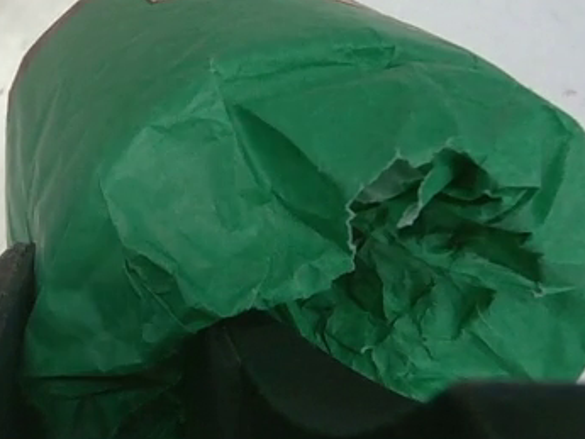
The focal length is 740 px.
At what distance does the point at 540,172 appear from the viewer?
127 mm

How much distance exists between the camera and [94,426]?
112mm

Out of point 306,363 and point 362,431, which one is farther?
point 306,363

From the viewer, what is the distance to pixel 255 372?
8.3 centimetres

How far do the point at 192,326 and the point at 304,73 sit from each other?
42mm

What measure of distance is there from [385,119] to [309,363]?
0.136 ft

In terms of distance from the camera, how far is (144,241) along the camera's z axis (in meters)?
0.102

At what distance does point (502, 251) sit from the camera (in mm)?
135

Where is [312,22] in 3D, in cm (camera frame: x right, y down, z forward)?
(0.3, -3.3, 12.4)

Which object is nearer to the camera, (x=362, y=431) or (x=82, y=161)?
(x=362, y=431)

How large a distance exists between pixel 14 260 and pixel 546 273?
8.8 centimetres

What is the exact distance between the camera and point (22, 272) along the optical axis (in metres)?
0.115

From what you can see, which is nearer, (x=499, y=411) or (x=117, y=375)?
(x=499, y=411)

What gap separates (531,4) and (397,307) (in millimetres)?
326

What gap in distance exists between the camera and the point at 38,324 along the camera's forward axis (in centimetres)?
10.8

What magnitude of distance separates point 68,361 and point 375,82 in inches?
2.46

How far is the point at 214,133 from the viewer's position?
107 millimetres

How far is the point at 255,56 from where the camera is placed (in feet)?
0.369

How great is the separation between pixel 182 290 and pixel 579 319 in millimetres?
78

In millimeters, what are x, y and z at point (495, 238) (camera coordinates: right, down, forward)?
(33, 3, 135)

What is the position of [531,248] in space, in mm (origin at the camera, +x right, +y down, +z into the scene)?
(37, 4, 131)

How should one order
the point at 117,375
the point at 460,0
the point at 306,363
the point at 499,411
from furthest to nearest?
the point at 460,0 > the point at 117,375 > the point at 306,363 > the point at 499,411

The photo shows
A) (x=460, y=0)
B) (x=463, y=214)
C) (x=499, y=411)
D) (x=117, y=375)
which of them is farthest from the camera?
(x=460, y=0)
